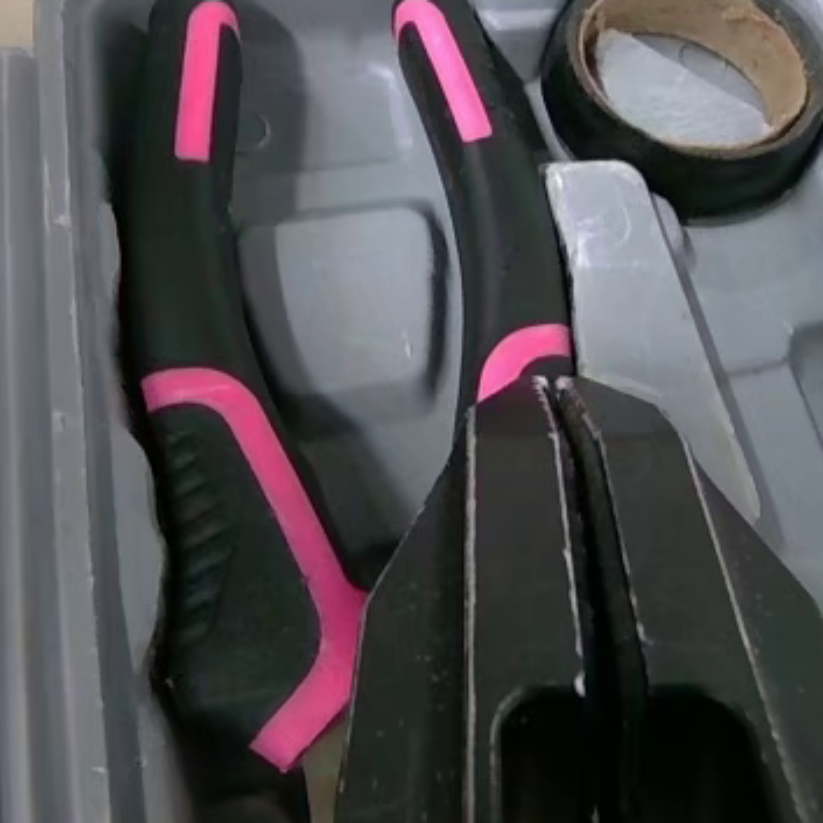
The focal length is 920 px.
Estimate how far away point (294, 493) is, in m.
0.095
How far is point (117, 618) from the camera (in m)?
0.086
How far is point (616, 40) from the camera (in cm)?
13.5
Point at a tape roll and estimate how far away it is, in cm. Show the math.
Location: (688, 75)
Edges: (559, 16), (810, 150)
Size in pixels = √((810 - 559)² + (150 - 16)²) = 285 px
Actual size ≈ 4.0 cm
Depth = focal length × actual size / size in pixels = 920 × 4.0 / 285 = 12.9 cm
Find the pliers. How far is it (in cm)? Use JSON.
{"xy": [220, 476], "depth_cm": 9.4}
